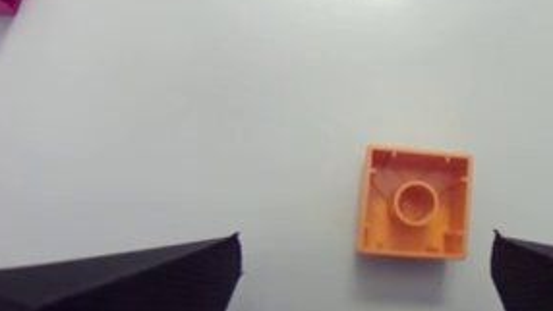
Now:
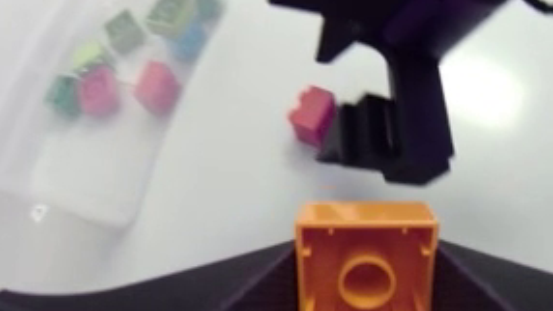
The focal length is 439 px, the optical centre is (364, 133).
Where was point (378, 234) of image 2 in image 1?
moved
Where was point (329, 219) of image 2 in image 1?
moved
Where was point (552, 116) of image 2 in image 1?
out of view
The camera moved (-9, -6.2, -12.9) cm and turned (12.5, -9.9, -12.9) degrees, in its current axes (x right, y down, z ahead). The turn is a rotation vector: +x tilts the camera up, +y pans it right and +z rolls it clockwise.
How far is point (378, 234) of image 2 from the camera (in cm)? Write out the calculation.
Match in image 1: it moved, so can't triangulate
Depth by eye ~ 9.6 cm
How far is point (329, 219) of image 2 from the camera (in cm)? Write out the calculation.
Match in image 1: it moved, so can't triangulate
Depth by eye ~ 9.7 cm
